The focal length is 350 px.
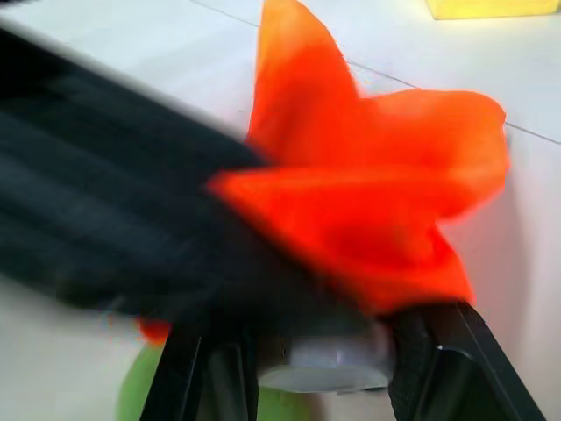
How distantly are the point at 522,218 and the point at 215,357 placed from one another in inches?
6.56

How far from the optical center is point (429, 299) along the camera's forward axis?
0.068 m

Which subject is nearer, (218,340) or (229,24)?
(218,340)

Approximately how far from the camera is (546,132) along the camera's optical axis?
204mm

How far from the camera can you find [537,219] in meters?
0.164

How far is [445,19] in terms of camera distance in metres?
0.302

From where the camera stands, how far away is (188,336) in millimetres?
63

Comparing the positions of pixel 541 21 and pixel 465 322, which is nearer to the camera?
pixel 465 322

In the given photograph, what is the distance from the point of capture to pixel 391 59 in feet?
0.878

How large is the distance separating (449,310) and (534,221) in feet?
0.430

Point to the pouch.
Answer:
[368,201]

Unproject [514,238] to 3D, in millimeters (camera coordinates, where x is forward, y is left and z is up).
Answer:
(158, -109, -13)

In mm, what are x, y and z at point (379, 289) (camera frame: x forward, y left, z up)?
(67, -20, -15)

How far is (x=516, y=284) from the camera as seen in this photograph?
0.477 feet

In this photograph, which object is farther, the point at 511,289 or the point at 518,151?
the point at 518,151

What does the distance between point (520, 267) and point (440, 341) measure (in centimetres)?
11.7

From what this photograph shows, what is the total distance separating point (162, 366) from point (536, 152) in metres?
0.222

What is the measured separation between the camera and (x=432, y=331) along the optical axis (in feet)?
0.208
